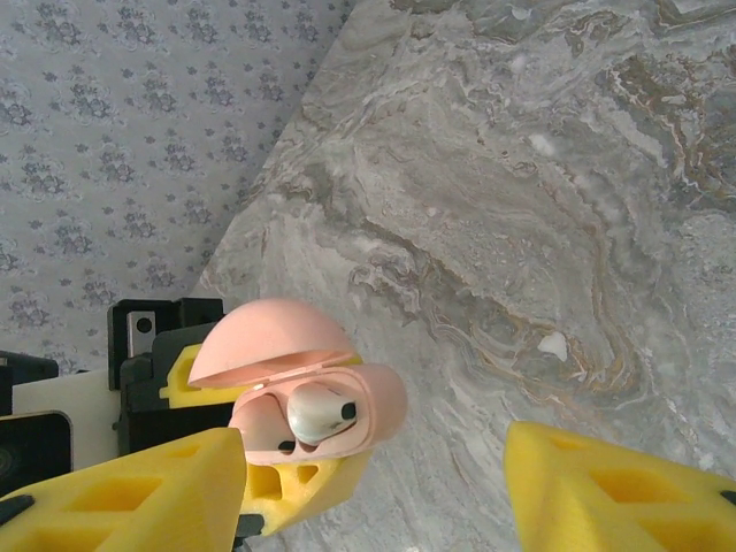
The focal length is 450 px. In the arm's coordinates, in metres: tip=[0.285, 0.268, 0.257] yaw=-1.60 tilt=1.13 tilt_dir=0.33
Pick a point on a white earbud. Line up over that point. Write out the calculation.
White earbud: at (320, 412)
Where the gripper would land: (628, 512)
Offset right in the picture ≈ -0.012 m
Offset up in the picture ≈ 0.008 m
Picture right, in the arm's axes = (cos(yaw), sin(yaw)) = (cos(-1.60), sin(-1.60)) = (-0.029, -1.000)
Picture up, in the arm's axes = (-sin(yaw), cos(yaw)) = (1.000, -0.029)
Move = offset right × picture right + offset up × picture up = -0.012 × (-0.029, -1.000) + 0.008 × (1.000, -0.029) = (0.008, 0.012) m
New position = tip + move = (0.285, 0.268) + (0.008, 0.012) = (0.293, 0.280) m
Distance to move = √(0.008² + 0.012²) = 0.014 m
Lined up before the move (within 0.02 m)? 0.014 < 0.02, so yes
